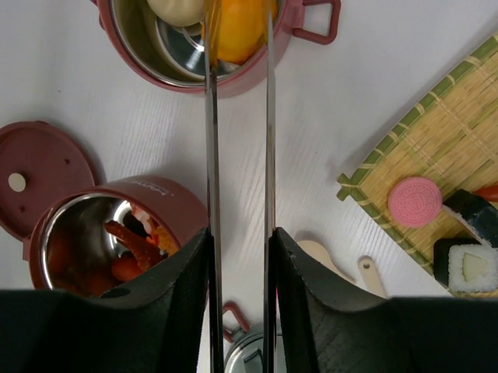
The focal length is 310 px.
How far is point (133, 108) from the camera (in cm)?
30.6
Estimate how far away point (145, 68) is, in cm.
23.8
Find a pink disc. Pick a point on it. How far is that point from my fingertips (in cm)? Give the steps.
Where the fingertips would meet: pixel (241, 230), depth ≈ 14.9 cm
Pink disc: pixel (415, 200), depth ≈ 26.0 cm
Ahead = object depth - fingertip depth = 26.0 - 14.9 = 11.1 cm
Right of the fingertips ≈ 14.7 cm
Down from the fingertips ≈ -1.1 cm
Straight-line distance = sqrt(ahead^2 + right^2 + down^2) = sqrt(11.1^2 + 14.7^2 + (-1.1)^2) = 18.5 cm
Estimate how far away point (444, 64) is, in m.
0.248
